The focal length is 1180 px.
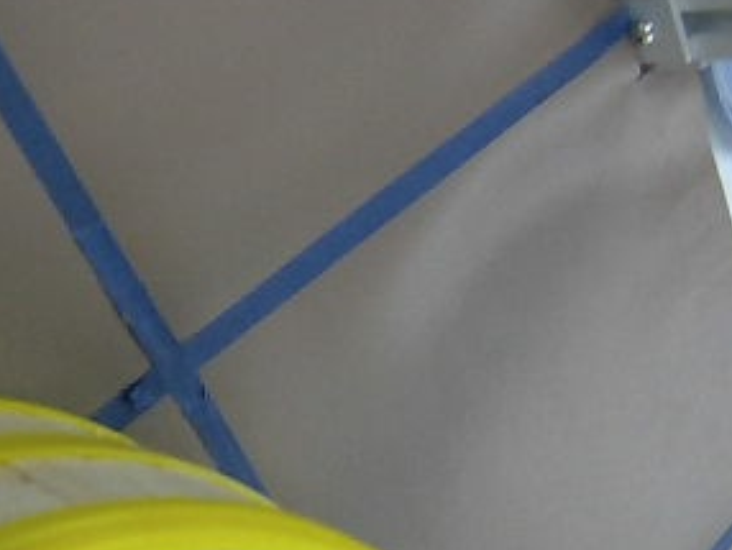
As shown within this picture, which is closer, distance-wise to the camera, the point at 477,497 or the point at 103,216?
the point at 103,216

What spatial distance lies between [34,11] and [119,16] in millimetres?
24

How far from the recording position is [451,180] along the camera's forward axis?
0.393 metres

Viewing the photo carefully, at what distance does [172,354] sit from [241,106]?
7.3cm

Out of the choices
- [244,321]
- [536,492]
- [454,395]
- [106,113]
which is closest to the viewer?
[106,113]

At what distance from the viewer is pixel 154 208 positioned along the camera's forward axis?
12.80 inches

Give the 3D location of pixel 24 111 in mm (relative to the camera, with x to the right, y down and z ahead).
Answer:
(-87, -42, 299)

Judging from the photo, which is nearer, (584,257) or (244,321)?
(244,321)

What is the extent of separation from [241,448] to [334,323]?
4.9 centimetres

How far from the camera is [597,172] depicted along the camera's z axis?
0.437 metres

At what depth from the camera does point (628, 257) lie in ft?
1.489

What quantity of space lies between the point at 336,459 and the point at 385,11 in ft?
0.455

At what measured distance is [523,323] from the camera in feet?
1.388

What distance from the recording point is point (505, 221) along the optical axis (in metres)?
0.411

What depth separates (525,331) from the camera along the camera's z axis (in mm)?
424

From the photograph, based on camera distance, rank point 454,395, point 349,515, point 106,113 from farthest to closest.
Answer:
point 454,395 > point 349,515 > point 106,113

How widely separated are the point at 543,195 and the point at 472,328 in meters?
0.054

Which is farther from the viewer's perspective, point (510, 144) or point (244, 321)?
point (510, 144)

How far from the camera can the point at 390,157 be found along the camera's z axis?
0.376 meters

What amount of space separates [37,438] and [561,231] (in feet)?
0.771

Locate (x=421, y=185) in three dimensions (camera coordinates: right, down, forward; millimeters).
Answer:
(17, -28, 385)

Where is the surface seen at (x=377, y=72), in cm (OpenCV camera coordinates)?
(0.3, -6.1, 36.9)

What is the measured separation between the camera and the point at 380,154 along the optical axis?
1.225 ft
